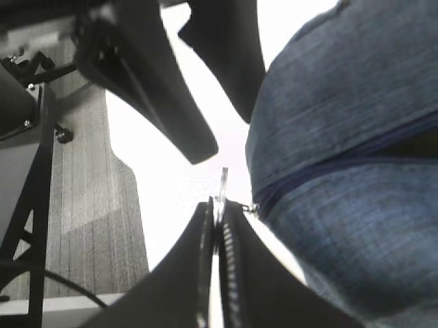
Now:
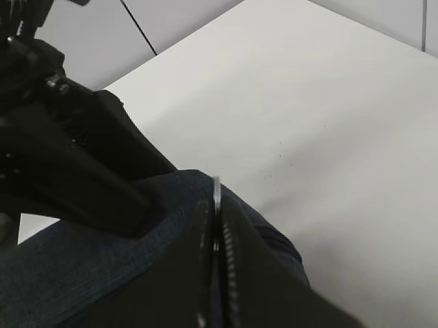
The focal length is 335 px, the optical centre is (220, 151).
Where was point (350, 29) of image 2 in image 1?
out of view
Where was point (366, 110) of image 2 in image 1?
out of view
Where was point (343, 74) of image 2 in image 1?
out of view
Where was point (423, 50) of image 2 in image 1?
out of view
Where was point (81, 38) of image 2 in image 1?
out of view
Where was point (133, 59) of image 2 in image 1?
out of view
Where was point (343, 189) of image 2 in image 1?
out of view
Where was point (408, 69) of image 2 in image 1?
out of view
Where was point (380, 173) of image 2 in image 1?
out of view
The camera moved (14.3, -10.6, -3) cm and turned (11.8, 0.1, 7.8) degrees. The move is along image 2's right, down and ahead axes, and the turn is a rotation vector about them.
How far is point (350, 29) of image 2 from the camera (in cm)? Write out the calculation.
In image 1: out of view, so can't triangulate
Estimated depth ≈ 50.2 cm
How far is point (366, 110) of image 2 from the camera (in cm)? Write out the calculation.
In image 1: out of view, so can't triangulate
Estimated depth ≈ 39.0 cm
